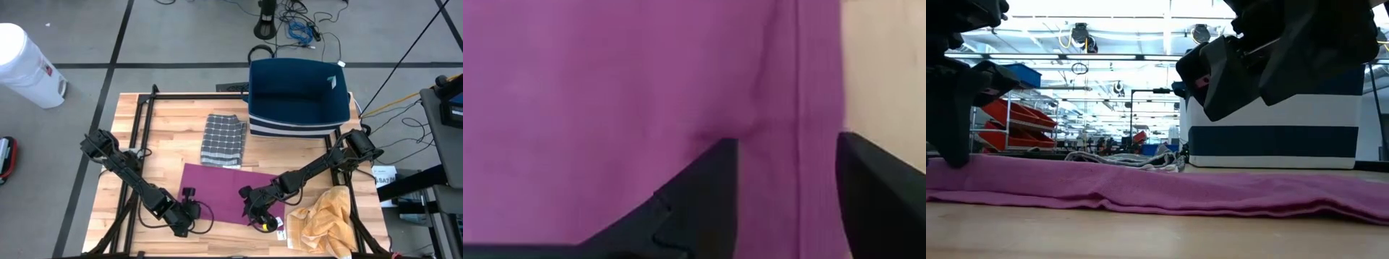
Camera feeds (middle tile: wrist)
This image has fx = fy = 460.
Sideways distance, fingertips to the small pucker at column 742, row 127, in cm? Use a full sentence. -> The left/right gap between the gripper fingers and the small pucker at column 742, row 127 measures 1.2 cm left.
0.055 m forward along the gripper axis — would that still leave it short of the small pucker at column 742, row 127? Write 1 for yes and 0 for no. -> 0
